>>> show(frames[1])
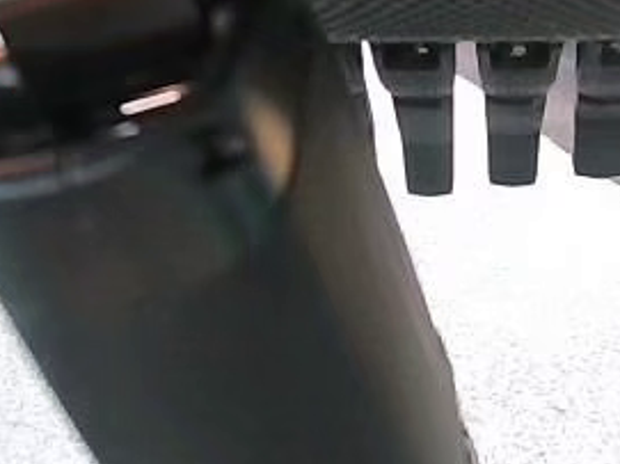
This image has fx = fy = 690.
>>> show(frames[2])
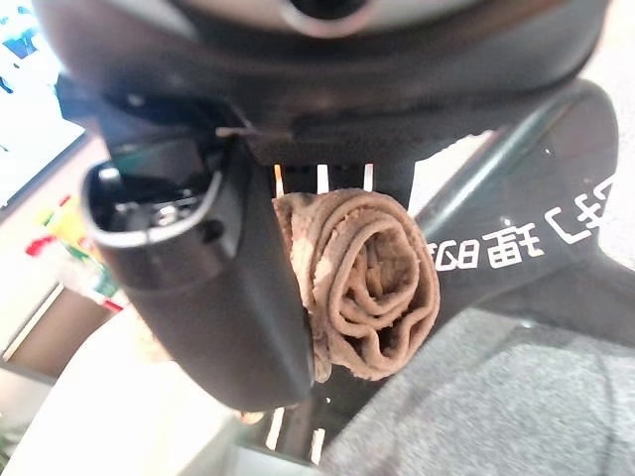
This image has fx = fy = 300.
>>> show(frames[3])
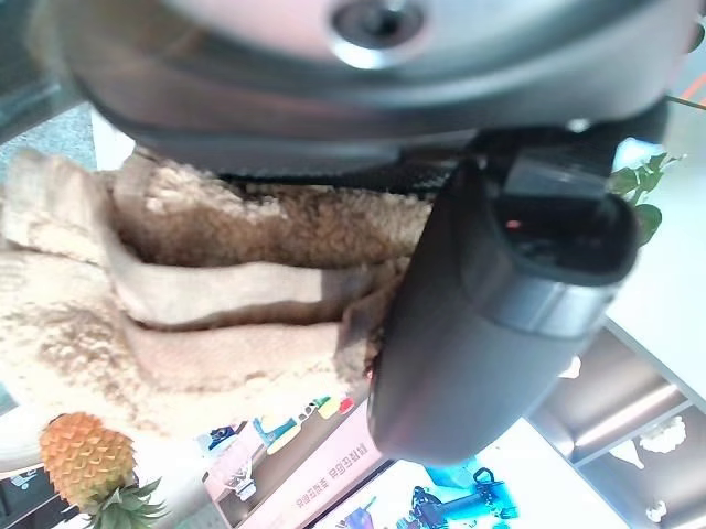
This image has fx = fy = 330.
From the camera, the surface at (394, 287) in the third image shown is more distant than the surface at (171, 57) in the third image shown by 3.4 centimetres.
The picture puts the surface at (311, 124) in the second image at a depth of 6.1 centimetres.
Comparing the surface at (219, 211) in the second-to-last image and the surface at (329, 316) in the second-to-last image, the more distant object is the surface at (329, 316) in the second-to-last image.
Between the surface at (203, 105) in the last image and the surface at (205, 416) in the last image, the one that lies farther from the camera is the surface at (205, 416) in the last image.
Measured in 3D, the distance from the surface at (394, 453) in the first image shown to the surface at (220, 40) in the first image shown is 5.5 centimetres.
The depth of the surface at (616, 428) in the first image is 51.1 centimetres.
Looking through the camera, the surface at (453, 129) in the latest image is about 6.3 centimetres away.
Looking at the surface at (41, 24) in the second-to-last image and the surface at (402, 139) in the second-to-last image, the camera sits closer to the surface at (41, 24) in the second-to-last image.
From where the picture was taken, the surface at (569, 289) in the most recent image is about 5.2 centimetres away.
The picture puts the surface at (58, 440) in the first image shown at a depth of 63.6 centimetres.
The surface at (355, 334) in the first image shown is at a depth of 8.0 centimetres.
